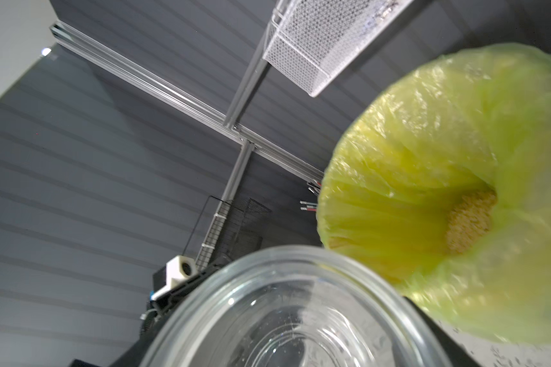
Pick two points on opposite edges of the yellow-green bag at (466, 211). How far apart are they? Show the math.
Physical size: about 24.7 cm
Edge pixels: (466, 50), (466, 330)
Apparent size = 330 - 50 = 280 px
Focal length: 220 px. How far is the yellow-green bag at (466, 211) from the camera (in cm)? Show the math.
Distance from the camera = focal length * physical size / apparent size = 220 * 24.7 / 280 = 19.4 cm
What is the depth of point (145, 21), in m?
0.496
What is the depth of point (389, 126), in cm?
32.3
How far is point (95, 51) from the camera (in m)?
0.591
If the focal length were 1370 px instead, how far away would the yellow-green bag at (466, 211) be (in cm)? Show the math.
Distance from the camera = focal length * physical size / apparent size = 1370 * 24.7 / 280 = 120.9 cm
